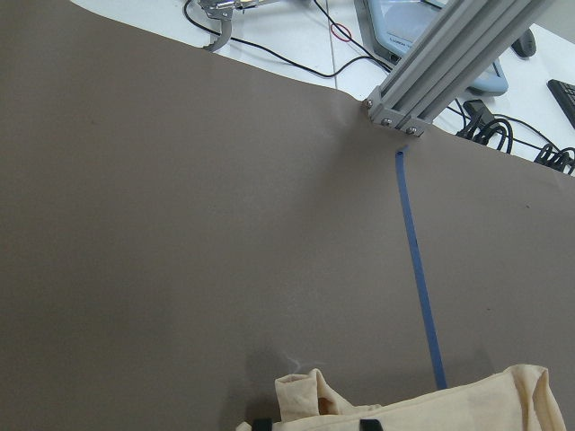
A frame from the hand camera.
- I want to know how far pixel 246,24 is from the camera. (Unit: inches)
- The depth is 24.0 inches.
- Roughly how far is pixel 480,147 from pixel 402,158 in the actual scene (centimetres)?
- Estimated: 13.9 centimetres.
